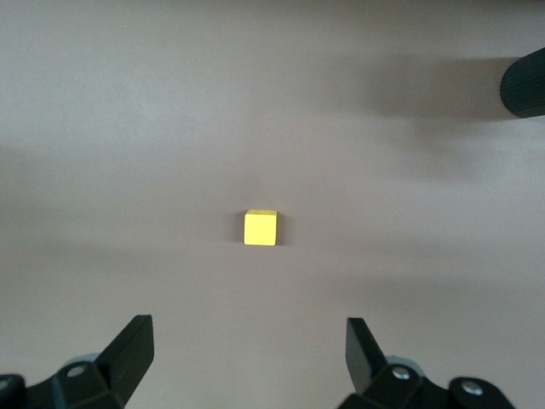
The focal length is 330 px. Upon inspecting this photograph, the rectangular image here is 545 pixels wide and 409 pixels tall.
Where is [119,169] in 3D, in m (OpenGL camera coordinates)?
(-0.270, 0.062, -0.572)

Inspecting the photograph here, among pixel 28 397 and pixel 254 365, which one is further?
pixel 254 365

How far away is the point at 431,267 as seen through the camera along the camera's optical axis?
1.875 ft

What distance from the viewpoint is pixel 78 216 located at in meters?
0.59

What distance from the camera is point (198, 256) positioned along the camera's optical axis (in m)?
0.59

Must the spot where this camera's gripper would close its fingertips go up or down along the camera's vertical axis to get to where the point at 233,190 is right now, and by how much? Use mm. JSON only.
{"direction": "up", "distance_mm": 86}

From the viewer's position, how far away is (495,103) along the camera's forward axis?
1.731 ft

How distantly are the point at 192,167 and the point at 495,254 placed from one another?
542mm

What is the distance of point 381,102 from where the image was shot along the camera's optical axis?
1.760ft

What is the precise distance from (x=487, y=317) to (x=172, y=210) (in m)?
0.59

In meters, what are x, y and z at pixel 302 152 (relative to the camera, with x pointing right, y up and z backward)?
(0.047, 0.089, -0.554)

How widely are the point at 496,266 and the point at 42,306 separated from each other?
2.721 ft

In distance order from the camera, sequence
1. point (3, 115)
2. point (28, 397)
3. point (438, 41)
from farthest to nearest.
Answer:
1. point (3, 115)
2. point (438, 41)
3. point (28, 397)

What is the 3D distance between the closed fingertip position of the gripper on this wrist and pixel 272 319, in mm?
459

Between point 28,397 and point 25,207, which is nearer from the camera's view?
point 28,397

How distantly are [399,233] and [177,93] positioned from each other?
44.5cm

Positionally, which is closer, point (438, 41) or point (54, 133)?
point (438, 41)

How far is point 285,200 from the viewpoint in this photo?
0.57 metres

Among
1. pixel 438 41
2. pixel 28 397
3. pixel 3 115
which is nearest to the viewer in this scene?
pixel 28 397

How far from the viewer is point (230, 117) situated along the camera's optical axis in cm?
55.1

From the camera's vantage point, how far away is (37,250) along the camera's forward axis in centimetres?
60.0

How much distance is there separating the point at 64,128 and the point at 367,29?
535mm

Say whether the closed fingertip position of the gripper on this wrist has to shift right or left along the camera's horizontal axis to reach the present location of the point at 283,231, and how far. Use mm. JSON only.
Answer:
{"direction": "right", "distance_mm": 27}

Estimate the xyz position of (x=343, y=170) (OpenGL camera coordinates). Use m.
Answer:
(0.116, 0.059, -0.555)

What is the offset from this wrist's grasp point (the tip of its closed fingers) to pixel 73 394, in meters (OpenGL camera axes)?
(-0.048, 0.004, 0.068)

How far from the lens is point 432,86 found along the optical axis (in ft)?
1.74

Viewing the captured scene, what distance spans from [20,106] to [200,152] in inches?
12.74
